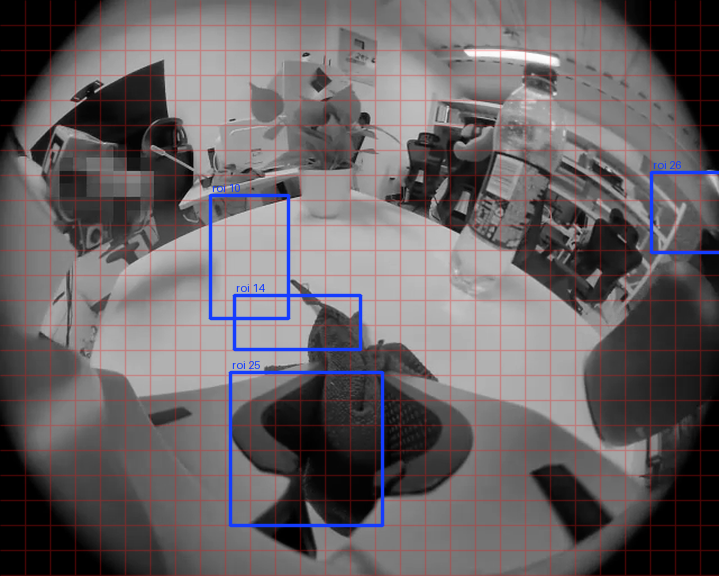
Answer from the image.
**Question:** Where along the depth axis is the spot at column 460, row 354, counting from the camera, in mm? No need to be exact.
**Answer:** 123 mm

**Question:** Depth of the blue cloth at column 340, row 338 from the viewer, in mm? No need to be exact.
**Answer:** 105 mm

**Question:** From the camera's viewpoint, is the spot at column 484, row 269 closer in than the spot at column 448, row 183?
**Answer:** yes

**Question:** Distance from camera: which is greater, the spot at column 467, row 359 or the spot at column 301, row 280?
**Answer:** the spot at column 301, row 280

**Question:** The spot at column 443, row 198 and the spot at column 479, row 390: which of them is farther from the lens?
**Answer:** the spot at column 443, row 198

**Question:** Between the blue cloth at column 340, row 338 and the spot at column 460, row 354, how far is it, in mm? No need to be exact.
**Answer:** 101 mm

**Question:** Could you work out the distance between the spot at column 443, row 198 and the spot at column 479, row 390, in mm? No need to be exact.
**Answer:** 1505 mm

